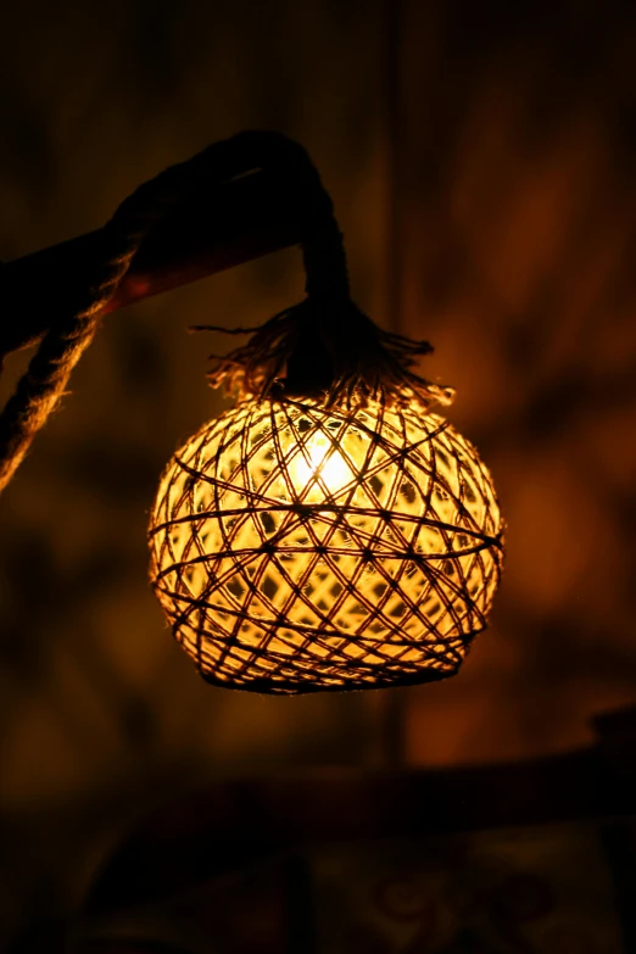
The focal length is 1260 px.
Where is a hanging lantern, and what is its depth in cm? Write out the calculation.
Location: (325, 503)
Edges: (303, 152), (325, 686)
Apparent size = √((325 − 303)² + (686 − 152)²) = 534 px
Physical size ≈ 30.0 cm
Distance = focal length × physical size / apparent size = 1260 × 30.0 / 534 = 70.8 cm
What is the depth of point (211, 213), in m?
0.709
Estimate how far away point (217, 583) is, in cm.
68.6
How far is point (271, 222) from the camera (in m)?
0.710
